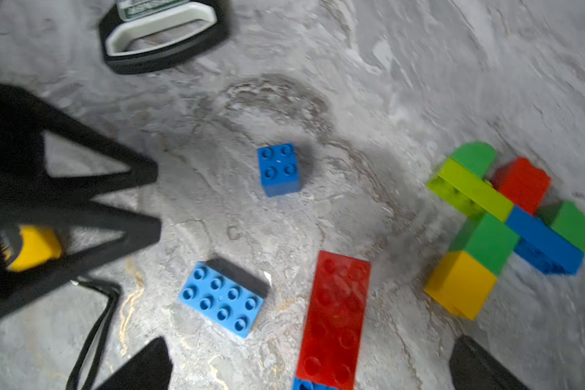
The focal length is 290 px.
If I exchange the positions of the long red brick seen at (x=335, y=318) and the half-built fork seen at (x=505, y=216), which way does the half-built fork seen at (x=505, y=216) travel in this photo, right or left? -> Left
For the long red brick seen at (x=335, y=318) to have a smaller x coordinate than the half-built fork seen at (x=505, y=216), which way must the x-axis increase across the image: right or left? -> Right
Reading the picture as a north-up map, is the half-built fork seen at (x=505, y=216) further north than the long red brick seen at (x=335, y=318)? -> Yes
